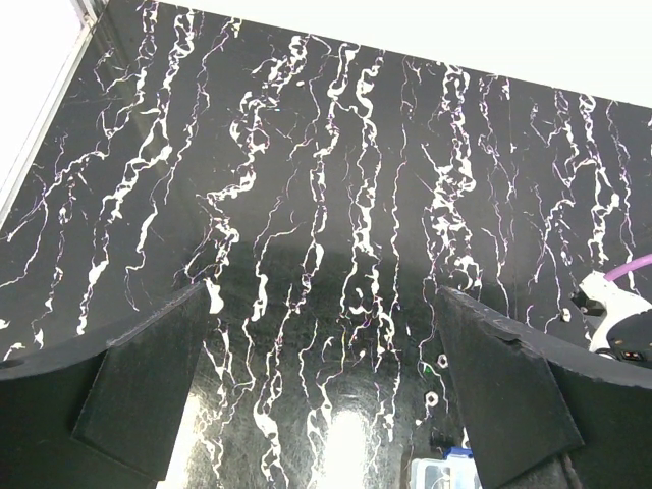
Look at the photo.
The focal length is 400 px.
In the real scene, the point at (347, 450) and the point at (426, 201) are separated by 30.5 centimetres, point to point.
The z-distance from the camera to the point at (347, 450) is 39.6 centimetres.
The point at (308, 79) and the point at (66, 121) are 31.0 centimetres apart.
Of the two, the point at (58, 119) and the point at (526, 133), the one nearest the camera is the point at (58, 119).
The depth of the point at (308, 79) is 55.1 centimetres.
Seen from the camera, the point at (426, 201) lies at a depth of 50.8 centimetres.
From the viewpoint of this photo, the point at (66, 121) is 47.9 centimetres away.
